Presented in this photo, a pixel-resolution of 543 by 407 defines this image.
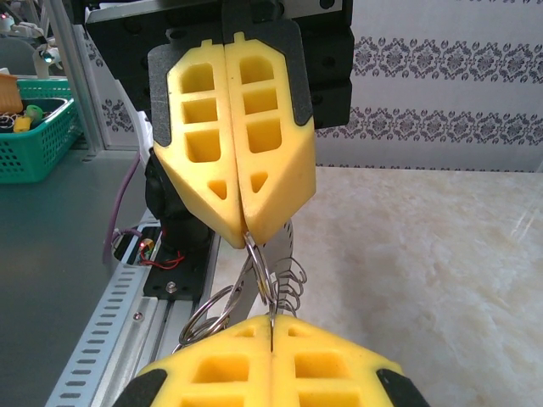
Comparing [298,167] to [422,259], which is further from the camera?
[422,259]

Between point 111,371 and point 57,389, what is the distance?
47 millimetres

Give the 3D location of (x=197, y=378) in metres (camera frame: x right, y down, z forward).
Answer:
(-0.015, 0.034, 0.066)

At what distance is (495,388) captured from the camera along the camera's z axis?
1.065ft

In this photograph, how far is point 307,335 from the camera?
78mm

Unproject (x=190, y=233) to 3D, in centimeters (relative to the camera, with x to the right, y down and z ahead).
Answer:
(-10.5, 3.4, 43.2)

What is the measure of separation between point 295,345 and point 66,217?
0.551 metres

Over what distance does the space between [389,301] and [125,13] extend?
39.7cm

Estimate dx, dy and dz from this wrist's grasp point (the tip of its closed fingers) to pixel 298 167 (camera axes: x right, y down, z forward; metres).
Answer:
(0.007, -0.047, 0.009)

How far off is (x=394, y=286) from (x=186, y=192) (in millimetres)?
388

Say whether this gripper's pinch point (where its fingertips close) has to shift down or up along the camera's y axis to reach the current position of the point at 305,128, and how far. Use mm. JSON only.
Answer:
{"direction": "up", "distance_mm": 59}

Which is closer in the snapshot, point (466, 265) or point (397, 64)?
point (466, 265)

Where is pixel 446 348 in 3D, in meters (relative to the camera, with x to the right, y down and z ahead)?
(0.190, 0.153, 0.359)

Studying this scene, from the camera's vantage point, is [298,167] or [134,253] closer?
[298,167]

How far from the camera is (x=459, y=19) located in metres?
0.597

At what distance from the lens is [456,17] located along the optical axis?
594mm

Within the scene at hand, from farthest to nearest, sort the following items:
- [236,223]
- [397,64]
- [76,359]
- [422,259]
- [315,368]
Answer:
[397,64] → [422,259] → [76,359] → [236,223] → [315,368]

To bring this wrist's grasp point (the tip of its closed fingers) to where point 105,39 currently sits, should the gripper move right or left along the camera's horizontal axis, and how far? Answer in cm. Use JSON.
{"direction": "left", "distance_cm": 6.2}

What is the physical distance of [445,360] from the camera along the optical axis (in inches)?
13.66

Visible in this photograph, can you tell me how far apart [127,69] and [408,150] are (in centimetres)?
71.3

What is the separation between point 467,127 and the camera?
2.350 feet

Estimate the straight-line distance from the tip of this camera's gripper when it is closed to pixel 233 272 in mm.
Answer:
353

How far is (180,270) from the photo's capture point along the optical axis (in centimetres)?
42.9

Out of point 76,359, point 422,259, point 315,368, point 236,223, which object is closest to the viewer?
point 315,368

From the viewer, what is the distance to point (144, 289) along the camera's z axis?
15.91 inches

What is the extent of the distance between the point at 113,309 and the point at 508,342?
44.8cm

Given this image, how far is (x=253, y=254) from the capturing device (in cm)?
10.2
